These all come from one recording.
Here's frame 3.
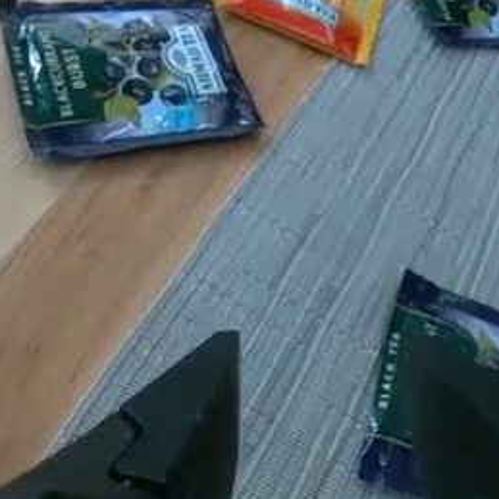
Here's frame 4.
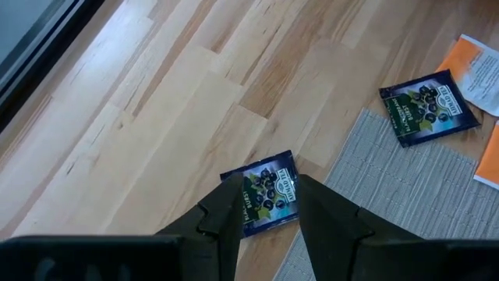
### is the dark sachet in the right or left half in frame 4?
right

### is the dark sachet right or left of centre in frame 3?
left

